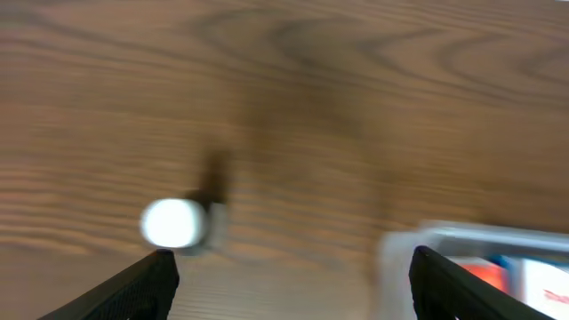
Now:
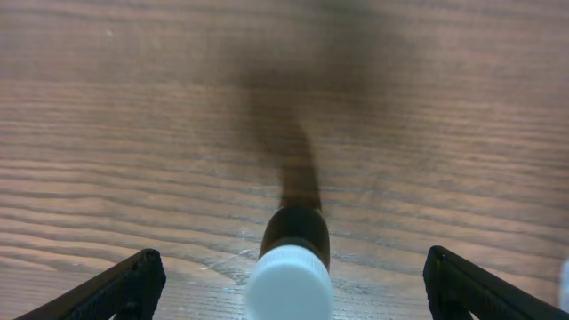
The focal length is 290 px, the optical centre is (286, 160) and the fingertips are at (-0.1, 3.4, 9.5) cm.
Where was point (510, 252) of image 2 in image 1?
[351, 235]
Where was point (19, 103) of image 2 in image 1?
out of view
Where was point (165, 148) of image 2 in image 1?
[116, 157]
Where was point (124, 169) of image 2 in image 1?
[79, 172]
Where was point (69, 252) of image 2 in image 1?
[25, 235]
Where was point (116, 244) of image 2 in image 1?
[65, 228]
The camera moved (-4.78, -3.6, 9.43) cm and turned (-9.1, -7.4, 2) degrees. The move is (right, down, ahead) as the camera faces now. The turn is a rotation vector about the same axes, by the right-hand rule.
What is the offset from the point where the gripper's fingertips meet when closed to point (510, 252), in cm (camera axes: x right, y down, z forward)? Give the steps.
In image 1: (351, 235)
Lens distortion: small
With the camera's turn undone = (351, 235) rotated by (9.1, 7.4, -2) degrees = (391, 186)
Shift in x = 391 - 510 = -119 px
Pixels from centre = 391 - 286 = 105 px
Depth = (focal length · move right - pixels from centre · move ahead) / shift = (290 · (-4.78) - 105 · 9.43) / (-119) = (-1386.2 - 990.15) / (-119) = -2376.35 / (-119) = 20.0 cm
Right of the camera ≈ 15.7 cm
Down from the camera ≈ 6.5 cm
Offset = (right, down, depth) - fingertips = (15.7, 6.5, 20.0) - (-0.1, 3.4, 9.5) = (15.8, 3.1, 10.5) cm
If I closed now, would that point be between the fingertips? no
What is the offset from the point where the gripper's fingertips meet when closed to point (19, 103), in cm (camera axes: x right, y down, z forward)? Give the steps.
In image 1: out of view, so can't triangulate
Estimated depth ≈ 22.4 cm
Right of the camera ≈ -21.0 cm
Down from the camera ≈ -4.5 cm
Offset = (right, down, depth) - fingertips = (-21.0, -4.5, 22.4) - (-0.1, 3.4, 9.5) = (-20.9, -7.9, 12.9) cm
If I closed now, would that point be between the fingertips? no
